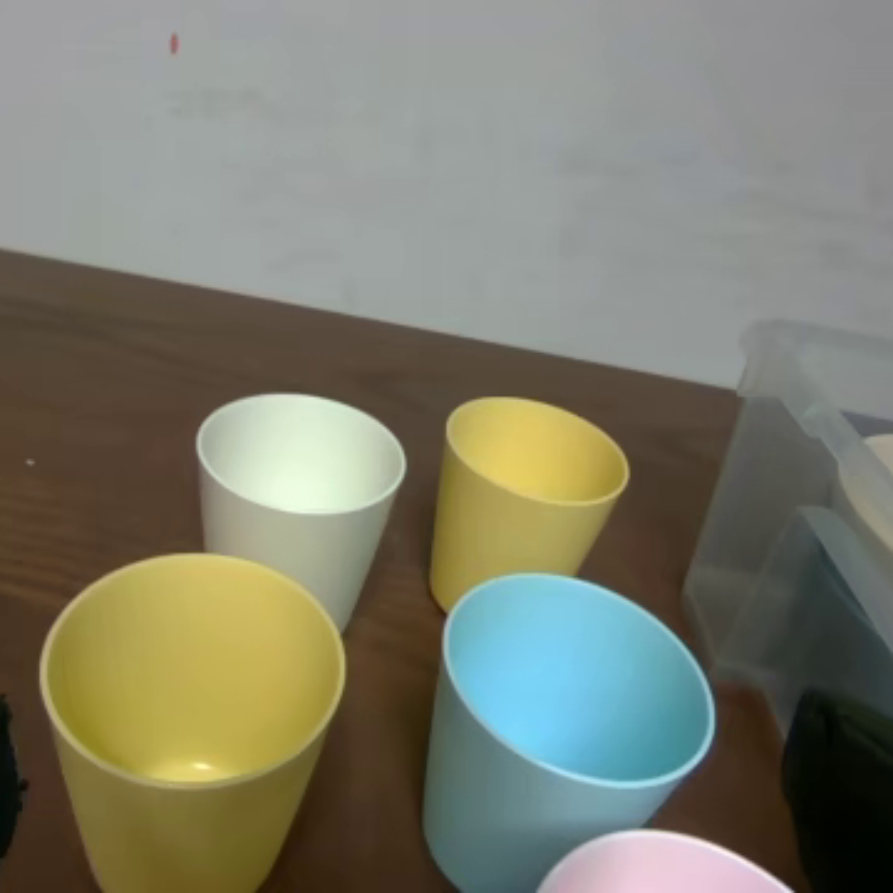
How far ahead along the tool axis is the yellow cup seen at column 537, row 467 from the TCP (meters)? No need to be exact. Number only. 0.25
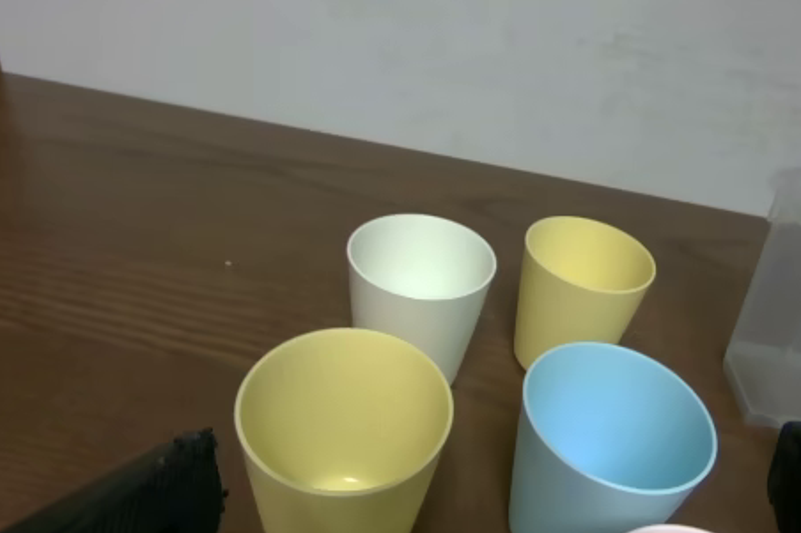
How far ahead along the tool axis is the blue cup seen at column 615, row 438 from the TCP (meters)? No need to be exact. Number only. 0.13
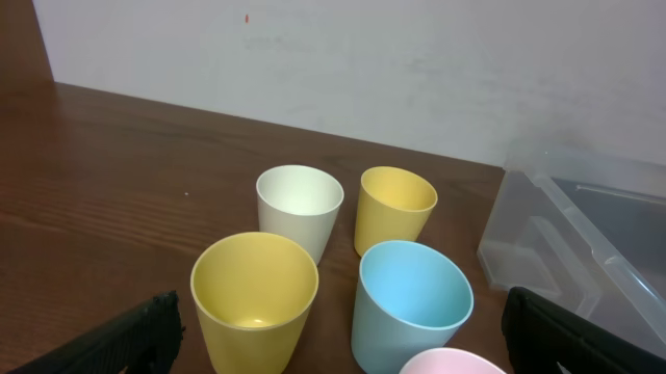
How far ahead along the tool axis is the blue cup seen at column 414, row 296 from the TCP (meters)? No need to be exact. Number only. 0.13
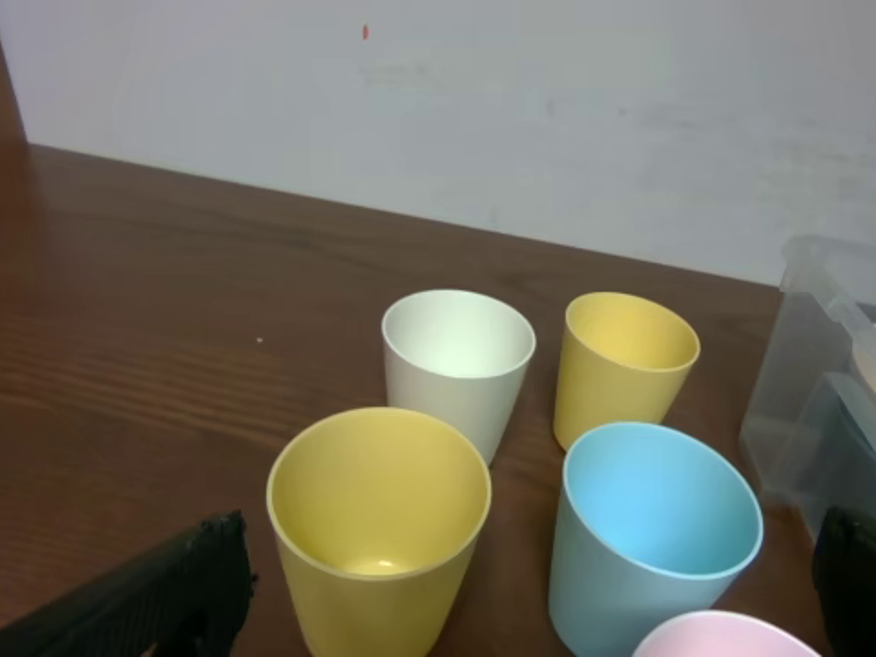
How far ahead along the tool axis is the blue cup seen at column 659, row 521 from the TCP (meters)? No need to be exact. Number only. 0.13
